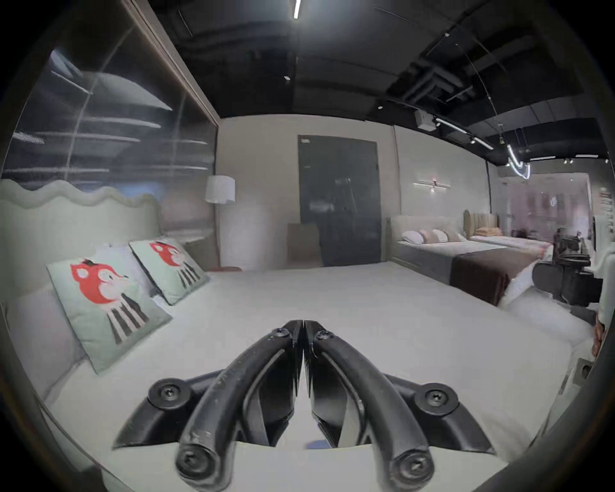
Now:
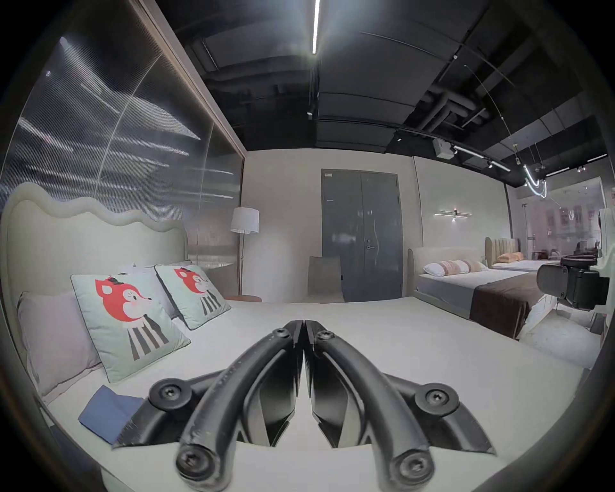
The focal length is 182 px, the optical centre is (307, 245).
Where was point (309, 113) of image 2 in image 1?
[287, 78]
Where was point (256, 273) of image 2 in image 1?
[234, 243]
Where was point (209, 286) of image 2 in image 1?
[186, 259]
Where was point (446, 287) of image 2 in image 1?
[425, 255]
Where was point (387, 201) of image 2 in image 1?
[365, 169]
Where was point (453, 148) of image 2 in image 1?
[435, 120]
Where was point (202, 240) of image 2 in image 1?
[177, 213]
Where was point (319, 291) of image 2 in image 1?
[299, 257]
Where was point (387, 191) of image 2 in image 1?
[366, 158]
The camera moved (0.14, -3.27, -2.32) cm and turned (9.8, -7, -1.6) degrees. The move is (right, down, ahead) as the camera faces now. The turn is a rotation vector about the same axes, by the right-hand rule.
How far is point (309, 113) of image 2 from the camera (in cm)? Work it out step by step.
Same point in image 1: (287, 78)
Lens distortion: too large to triangulate
Depth by eye ≈ 181.2 cm
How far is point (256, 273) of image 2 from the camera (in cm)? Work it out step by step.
Same point in image 1: (234, 243)
Lens distortion: small
Without the rotation = (234, 243) rotated by (-9.8, 7, 1.6) degrees = (258, 272)
Parallax in x = 258 − 256 = 2 px, too small to triangulate
Depth by eye ≈ 285.4 cm
